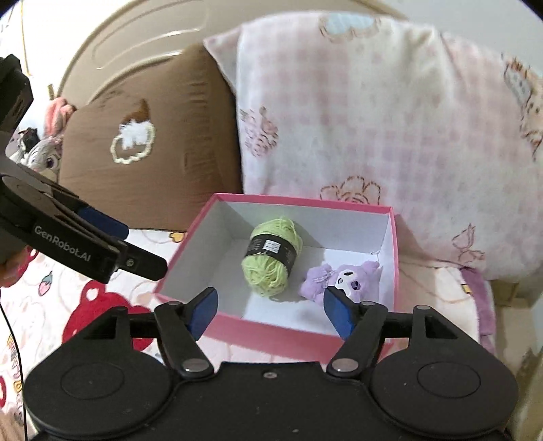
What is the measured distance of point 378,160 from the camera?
0.281 meters

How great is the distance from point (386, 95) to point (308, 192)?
16.6 cm

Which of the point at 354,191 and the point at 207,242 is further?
the point at 207,242

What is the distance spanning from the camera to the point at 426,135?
235mm

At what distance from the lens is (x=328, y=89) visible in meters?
0.251

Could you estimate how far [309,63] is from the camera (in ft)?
0.786

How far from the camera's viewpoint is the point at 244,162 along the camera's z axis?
365mm

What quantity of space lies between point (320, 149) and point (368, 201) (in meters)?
0.093

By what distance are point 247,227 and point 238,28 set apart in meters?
0.304

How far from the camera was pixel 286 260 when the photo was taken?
0.319m

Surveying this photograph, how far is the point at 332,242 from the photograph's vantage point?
0.368 m

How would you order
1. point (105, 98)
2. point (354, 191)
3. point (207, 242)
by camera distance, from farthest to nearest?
point (105, 98) → point (207, 242) → point (354, 191)

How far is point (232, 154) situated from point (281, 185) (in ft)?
0.312

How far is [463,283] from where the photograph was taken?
0.934 feet

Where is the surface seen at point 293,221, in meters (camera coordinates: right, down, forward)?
(0.033, -0.019, 0.358)

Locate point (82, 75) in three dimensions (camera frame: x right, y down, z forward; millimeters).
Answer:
(-501, -425, 433)

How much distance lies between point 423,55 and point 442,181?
155 mm

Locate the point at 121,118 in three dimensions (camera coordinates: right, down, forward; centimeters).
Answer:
(-27.6, -21.6, 37.7)

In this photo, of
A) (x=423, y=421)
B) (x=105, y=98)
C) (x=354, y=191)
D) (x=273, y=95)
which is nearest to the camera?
(x=423, y=421)

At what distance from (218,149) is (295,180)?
0.413ft

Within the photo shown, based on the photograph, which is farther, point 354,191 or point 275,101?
point 354,191

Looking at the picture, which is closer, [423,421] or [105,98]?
[423,421]

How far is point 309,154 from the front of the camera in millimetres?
308
